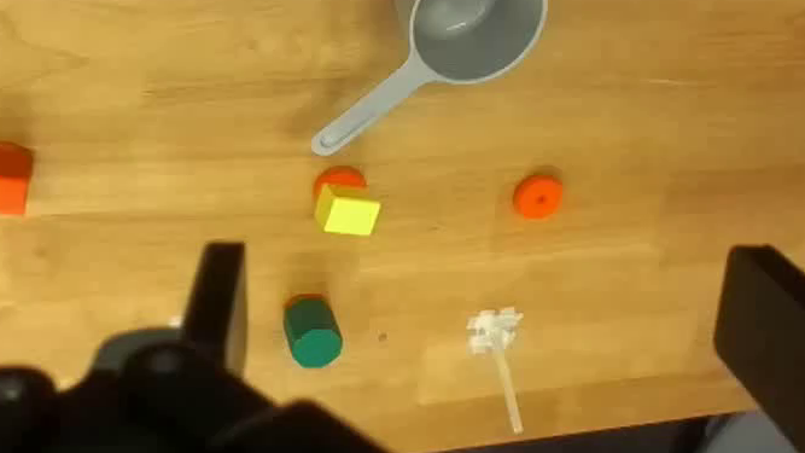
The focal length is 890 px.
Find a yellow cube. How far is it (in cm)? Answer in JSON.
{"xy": [345, 205], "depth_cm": 60.0}
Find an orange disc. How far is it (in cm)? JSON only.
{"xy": [538, 191], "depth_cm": 66.9}
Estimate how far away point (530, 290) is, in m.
0.739
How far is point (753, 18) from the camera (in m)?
0.642
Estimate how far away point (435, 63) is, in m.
0.548
